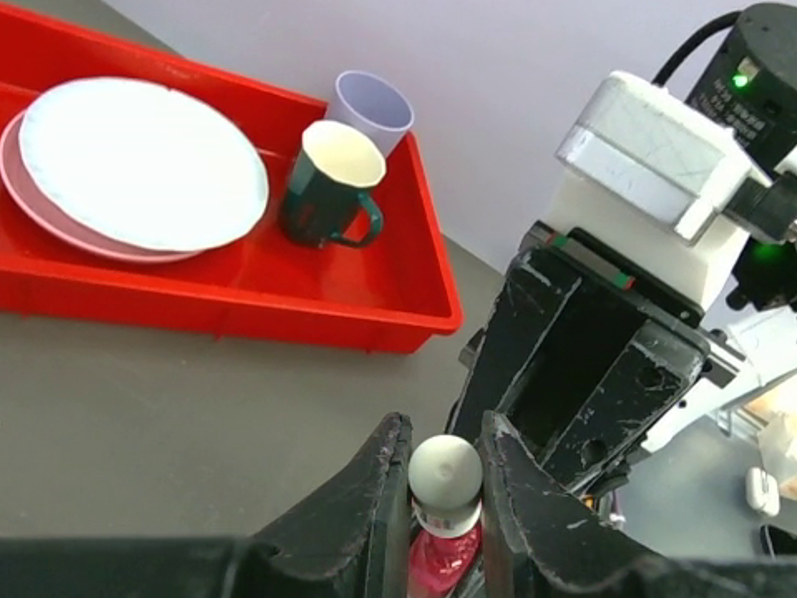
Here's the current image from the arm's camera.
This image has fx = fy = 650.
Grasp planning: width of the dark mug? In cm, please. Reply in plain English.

The span of the dark mug from edge to edge is 8.7 cm.

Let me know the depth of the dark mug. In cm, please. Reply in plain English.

The dark mug lies at roughly 60.7 cm from the camera.

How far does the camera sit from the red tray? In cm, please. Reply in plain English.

The depth at the red tray is 64.5 cm.

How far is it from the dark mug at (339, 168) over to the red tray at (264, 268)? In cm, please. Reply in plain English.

Measured point to point, the dark mug at (339, 168) and the red tray at (264, 268) are 12.6 cm apart.

